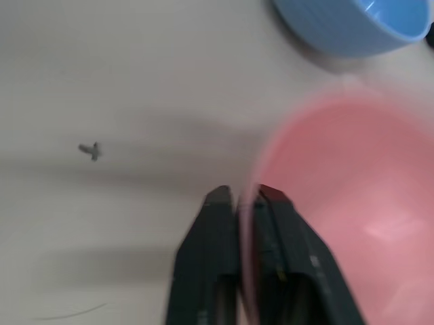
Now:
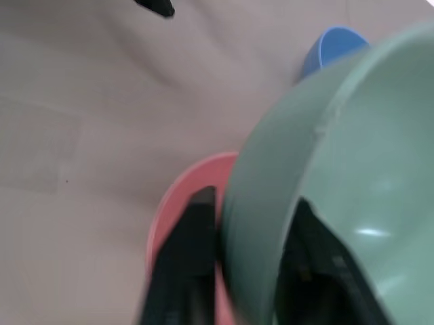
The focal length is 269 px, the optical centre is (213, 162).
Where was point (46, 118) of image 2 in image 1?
out of view
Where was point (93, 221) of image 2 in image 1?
out of view
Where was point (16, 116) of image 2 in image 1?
out of view
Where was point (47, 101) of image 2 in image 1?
out of view
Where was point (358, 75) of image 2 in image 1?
moved
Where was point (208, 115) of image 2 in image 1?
[91, 37]
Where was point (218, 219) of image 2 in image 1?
on the gripper
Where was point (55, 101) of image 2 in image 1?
out of view
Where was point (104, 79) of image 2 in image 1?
out of view
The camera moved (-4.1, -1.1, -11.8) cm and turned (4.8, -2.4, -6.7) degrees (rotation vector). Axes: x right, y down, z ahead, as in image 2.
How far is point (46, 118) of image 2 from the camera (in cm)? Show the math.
In image 1: out of view, so can't triangulate
Estimated depth ≈ 18.6 cm
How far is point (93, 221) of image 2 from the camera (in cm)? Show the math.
In image 1: out of view, so can't triangulate
Estimated depth ≈ 18.5 cm
